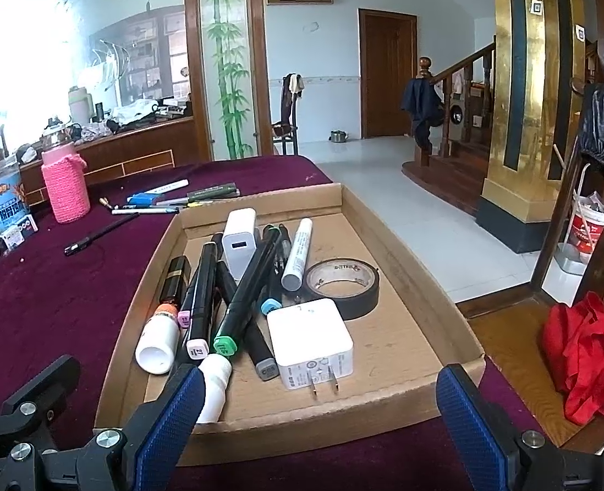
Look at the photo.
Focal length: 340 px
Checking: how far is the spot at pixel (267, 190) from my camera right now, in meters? 0.542 m, roughly.
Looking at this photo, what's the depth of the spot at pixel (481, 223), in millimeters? Estimated at 2090 mm.
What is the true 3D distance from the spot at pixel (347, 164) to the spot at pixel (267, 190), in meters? Around 3.179 m.
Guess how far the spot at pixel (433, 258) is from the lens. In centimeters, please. It's about 176.3 cm away.
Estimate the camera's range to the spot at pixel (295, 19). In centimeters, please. Roughly 388.6 cm from the viewpoint.
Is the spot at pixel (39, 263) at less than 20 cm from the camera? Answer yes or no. no
